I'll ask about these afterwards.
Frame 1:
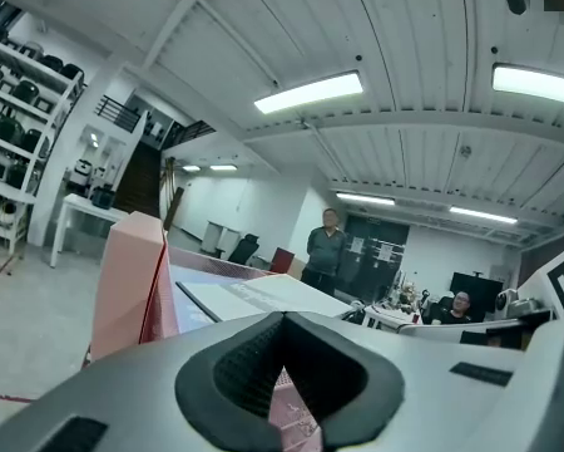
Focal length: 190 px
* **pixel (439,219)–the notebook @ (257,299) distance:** 17.0 feet
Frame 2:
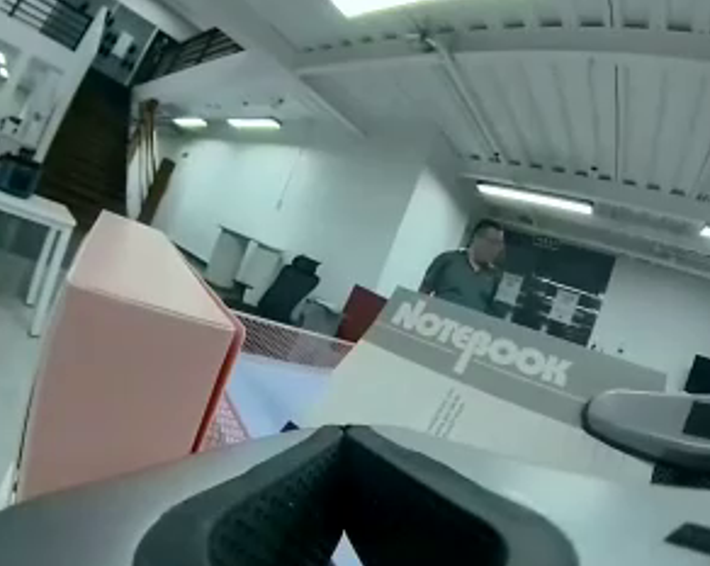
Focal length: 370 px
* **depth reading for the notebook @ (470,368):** 0.8 feet
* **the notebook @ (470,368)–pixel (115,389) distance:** 0.6 feet
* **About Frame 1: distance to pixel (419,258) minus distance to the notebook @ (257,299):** 12.2 feet
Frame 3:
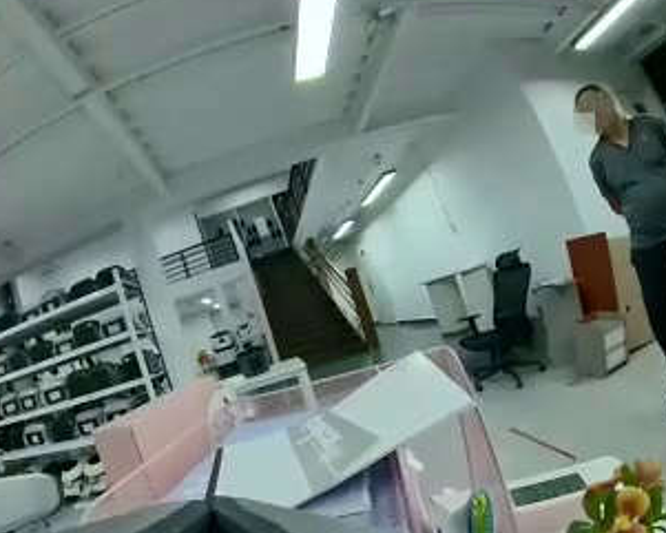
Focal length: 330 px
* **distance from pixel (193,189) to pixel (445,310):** 10.6 feet
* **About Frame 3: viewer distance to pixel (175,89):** 6.9 feet
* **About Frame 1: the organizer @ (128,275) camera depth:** 0.5 feet
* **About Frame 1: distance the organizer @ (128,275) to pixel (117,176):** 15.4 feet
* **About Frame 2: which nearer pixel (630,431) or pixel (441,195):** pixel (630,431)
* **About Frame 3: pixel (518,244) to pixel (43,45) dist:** 13.3 feet
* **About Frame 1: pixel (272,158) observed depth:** 13.6 feet
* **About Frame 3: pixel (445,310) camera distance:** 14.0 feet
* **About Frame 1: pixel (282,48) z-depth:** 4.7 feet
